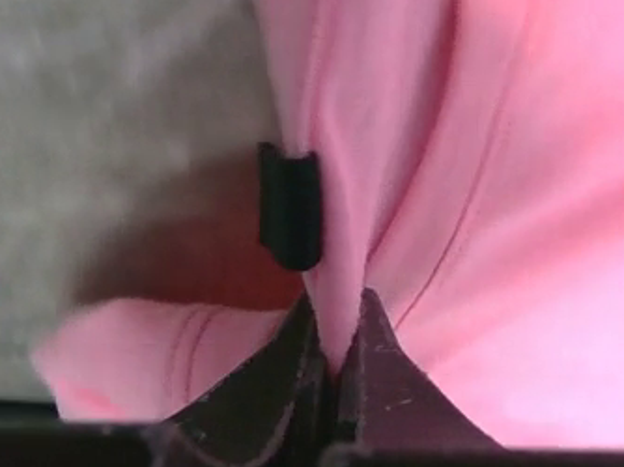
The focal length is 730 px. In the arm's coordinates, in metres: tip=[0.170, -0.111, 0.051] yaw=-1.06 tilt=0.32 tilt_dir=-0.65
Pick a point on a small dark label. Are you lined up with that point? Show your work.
Small dark label: pixel (288, 208)
Spot straight below the gripper: (337, 269)
Offset right in the image ≈ -0.007 m
Offset up in the image ≈ 0.010 m
Image right, in the arm's axes = (cos(yaw), sin(yaw)) = (cos(-1.06), sin(-1.06)) = (0.489, -0.872)
Image up, in the arm's axes = (-sin(yaw), cos(yaw)) = (0.872, 0.489)
Move = offset right × image right + offset up × image up = -0.007 × (0.489, -0.872) + 0.010 × (0.872, 0.489) = (0.005, 0.011) m
New position = tip + move = (0.170, -0.111) + (0.005, 0.011) = (0.175, -0.100) m
Distance to move = √(0.005² + 0.011²) = 0.012 m
Lined up (within 0.02 m)? 0.012 < 0.02, so yes
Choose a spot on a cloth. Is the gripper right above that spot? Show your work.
Cloth: pixel (623, 98)
Spot straight below the gripper: (337, 269)
Offset right in the image ≈ 0.086 m
Offset up in the image ≈ 0.007 m
Image right, in the arm's axes = (cos(yaw), sin(yaw)) = (cos(-1.06), sin(-1.06)) = (0.489, -0.872)
Image up, in the arm's axes = (-sin(yaw), cos(yaw)) = (0.872, 0.489)
Move = offset right × image right + offset up × image up = 0.086 × (0.489, -0.872) + 0.007 × (0.872, 0.489) = (0.048, -0.072) m
New position = tip + move = (0.170, -0.111) + (0.048, -0.072) = (0.218, -0.183) m
Distance to move = √(0.048² + (-0.072)²) = 0.087 m
Lined up (within 0.02 m)? 0.087 ≥ 0.02, so no
